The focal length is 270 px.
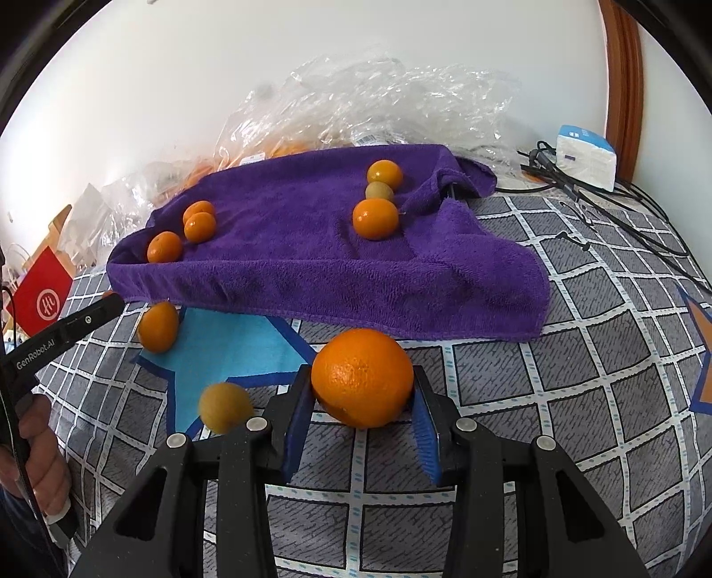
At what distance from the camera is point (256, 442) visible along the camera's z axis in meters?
0.066

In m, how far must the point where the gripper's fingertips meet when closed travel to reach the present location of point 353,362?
0.038

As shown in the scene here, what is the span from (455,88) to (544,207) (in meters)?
0.204

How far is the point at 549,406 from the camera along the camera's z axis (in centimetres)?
9.9

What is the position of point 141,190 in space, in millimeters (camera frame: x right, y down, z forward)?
(-359, -184, 311)

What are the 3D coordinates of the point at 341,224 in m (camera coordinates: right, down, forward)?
(-0.016, -0.062, 0.214)

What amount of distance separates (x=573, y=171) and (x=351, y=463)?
393 millimetres

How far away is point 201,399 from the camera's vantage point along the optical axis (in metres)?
0.109

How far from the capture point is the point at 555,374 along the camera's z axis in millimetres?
109

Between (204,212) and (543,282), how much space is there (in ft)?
0.957

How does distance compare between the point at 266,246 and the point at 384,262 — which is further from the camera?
the point at 266,246

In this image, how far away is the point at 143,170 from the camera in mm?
315

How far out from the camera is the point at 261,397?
0.433 feet

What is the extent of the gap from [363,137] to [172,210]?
0.255 metres

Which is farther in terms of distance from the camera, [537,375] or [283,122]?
[283,122]

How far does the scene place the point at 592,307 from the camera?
0.408 feet

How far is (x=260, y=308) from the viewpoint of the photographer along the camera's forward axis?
6.47 inches

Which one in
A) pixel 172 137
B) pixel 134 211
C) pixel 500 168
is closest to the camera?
pixel 500 168

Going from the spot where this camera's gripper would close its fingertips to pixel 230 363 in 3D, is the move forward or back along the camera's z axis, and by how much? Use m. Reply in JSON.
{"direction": "forward", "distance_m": 0.020}

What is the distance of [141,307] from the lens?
0.659 feet

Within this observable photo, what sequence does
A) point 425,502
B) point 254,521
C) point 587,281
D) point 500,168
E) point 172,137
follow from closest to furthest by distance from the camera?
point 254,521, point 425,502, point 587,281, point 500,168, point 172,137

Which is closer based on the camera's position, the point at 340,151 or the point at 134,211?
the point at 340,151

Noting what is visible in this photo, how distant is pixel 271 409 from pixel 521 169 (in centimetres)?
35.4

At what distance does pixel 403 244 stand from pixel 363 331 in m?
0.098

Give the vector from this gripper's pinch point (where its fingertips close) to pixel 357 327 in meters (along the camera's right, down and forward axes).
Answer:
(-0.003, -0.023, 0.021)

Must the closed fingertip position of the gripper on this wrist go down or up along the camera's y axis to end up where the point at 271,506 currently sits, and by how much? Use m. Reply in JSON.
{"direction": "down", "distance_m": 0.053}

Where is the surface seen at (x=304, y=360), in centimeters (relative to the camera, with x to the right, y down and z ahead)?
(-3.1, 3.1, 14.4)
